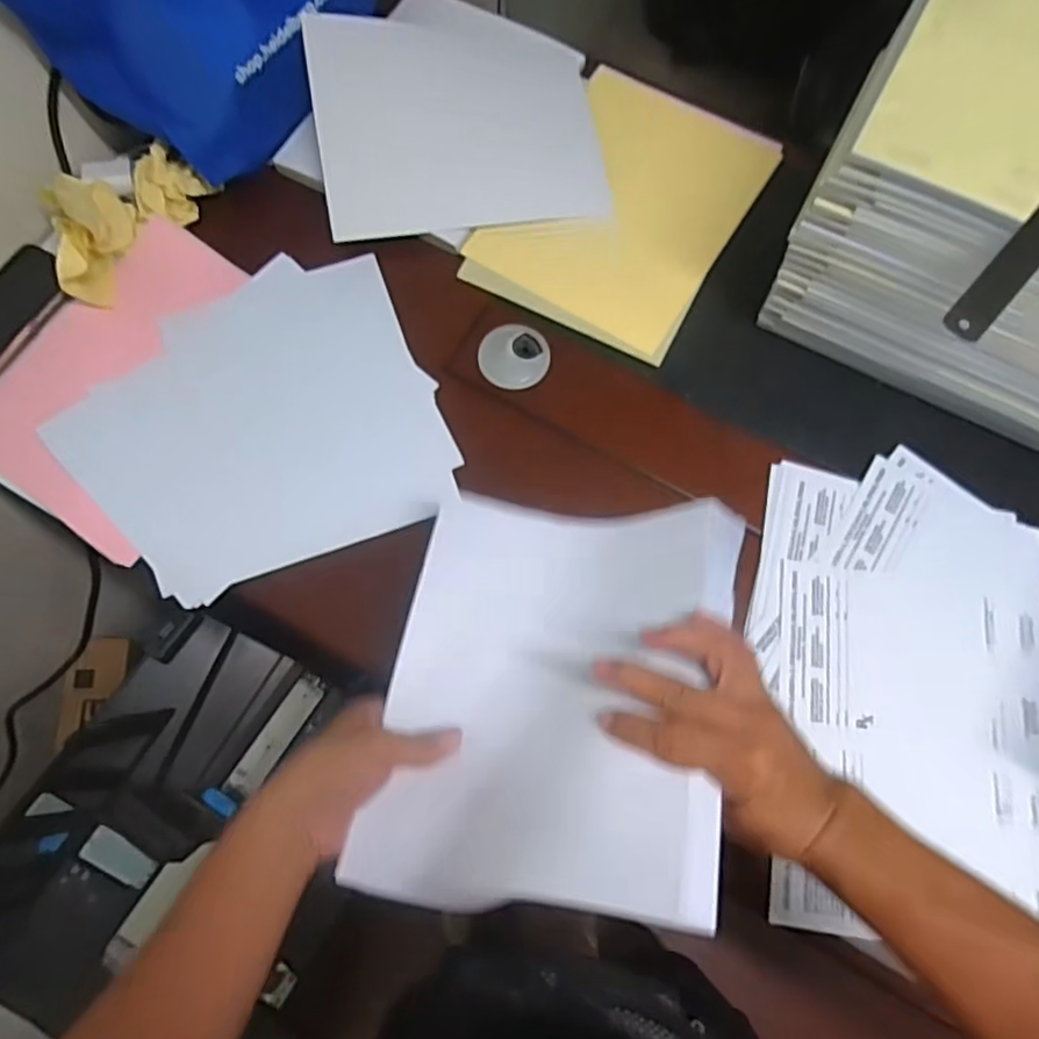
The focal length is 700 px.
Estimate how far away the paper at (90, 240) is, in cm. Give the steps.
Edges: (90, 180), (90, 306)
Actual size ≈ 11.7 cm
Size in pixels = 306 - 180 = 126 px
Distance from the camera = focal length * actual size / size in pixels = 700 * 11.7 / 126 = 65.0 cm
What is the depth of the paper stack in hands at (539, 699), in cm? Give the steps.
Edges: (474, 496), (474, 911)
Actual size ≈ 28.2 cm
Size in pixels = 911 - 496 = 415 px
Distance from the camera = focal length * actual size / size in pixels = 700 * 28.2 / 415 = 47.6 cm
